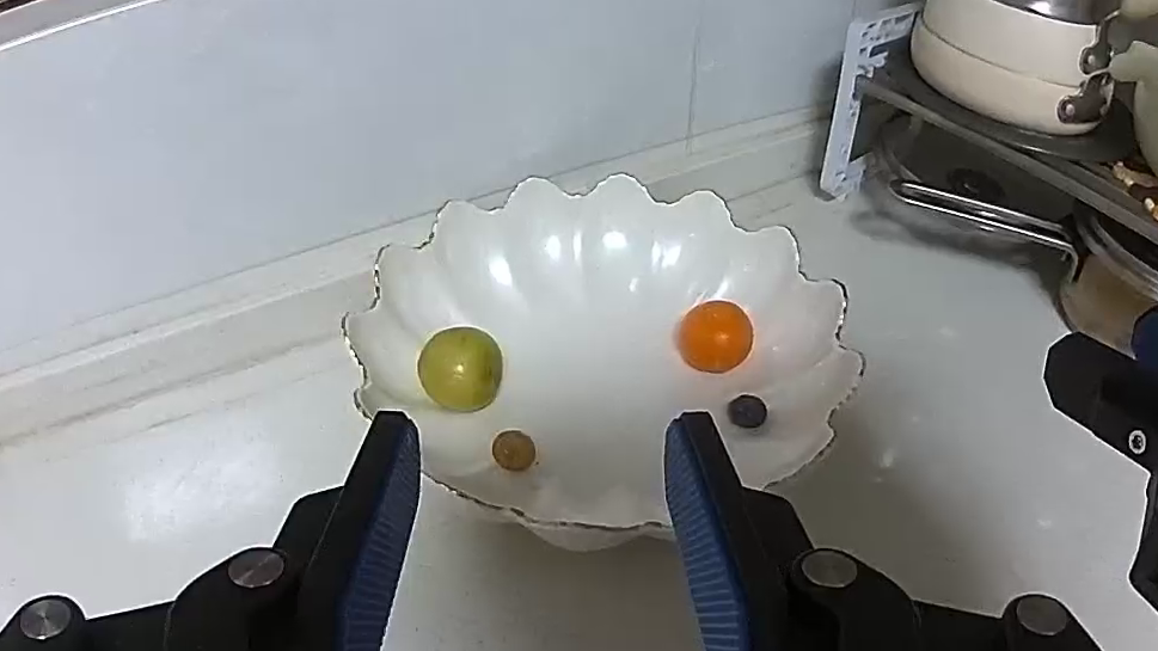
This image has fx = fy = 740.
### The green fruit at (460, 368): how wide?
[A] 30 mm
[B] 47 mm
[B]

### For this image, determine the depth of the white scalloped bowl.
[A] 163 mm
[B] 286 mm
[C] 501 mm
[C]

### What's the spatial distance between the white scalloped bowl at (586, 287) and the green fruit at (460, 368)?
[A] 206 mm
[B] 133 mm
[B]

### distance from camera to the green fruit at (460, 368)?
[A] 398 mm
[B] 234 mm
[A]

